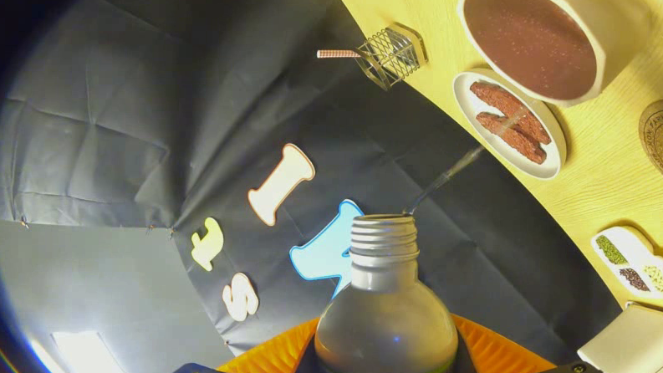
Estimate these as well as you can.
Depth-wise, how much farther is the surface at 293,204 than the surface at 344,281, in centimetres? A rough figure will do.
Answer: The additional distance from the camera to the surface at 293,204, beyond the surface at 344,281, is 15 centimeters.
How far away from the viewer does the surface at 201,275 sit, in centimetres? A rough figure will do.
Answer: The surface at 201,275 has a depth from the camera of 111 centimeters.
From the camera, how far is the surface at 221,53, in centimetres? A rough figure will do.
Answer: The depth at the surface at 221,53 is 74 centimeters.
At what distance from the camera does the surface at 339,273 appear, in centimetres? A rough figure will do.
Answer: The camera sees the surface at 339,273 at a depth of 68 centimeters.
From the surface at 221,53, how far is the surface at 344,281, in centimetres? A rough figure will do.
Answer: Taking depth into account, the surface at 221,53 and the surface at 344,281 are 88 centimeters apart.
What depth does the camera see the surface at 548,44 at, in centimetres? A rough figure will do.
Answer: The z-distance from the camera to the surface at 548,44 is 9 centimeters.
